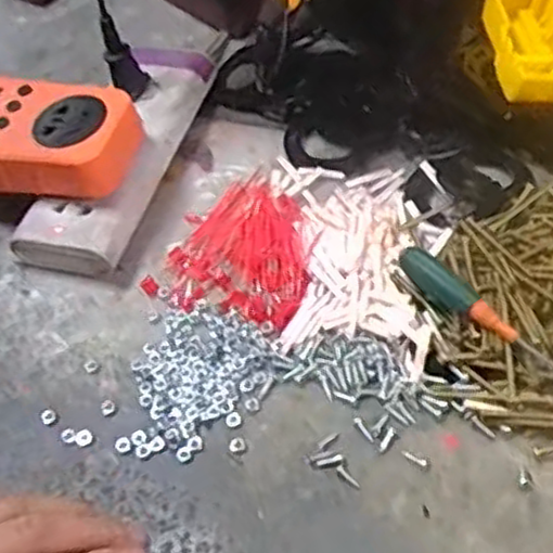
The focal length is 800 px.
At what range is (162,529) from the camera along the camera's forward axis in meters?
0.374

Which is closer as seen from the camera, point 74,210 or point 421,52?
point 74,210

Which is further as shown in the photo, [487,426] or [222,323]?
[222,323]

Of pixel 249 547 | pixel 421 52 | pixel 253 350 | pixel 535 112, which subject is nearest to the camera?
pixel 249 547

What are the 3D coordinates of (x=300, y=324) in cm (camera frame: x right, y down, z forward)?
(1.3, 2.6, 42.9)

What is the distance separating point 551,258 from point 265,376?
16.7 centimetres

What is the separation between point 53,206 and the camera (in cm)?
46.1

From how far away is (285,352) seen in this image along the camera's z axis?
1.379ft

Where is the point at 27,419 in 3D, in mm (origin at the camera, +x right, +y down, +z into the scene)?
(-124, 71, 412)

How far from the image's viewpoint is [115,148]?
1.473 feet

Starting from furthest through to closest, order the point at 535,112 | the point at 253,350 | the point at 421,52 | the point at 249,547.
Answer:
the point at 421,52 > the point at 535,112 > the point at 253,350 > the point at 249,547

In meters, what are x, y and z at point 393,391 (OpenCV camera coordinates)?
(0.059, 0.058, 0.402)

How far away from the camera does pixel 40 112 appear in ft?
1.516

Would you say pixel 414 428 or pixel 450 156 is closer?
pixel 414 428

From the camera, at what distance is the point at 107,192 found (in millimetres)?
458

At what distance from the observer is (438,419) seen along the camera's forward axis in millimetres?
393

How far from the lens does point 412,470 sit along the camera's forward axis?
14.93 inches

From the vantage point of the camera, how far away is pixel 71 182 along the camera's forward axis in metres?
0.448

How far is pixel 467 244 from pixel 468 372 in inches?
3.15

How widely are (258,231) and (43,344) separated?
0.431ft

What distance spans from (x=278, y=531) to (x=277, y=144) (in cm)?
24.7

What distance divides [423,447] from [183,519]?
0.118 m

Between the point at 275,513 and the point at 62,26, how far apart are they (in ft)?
1.354
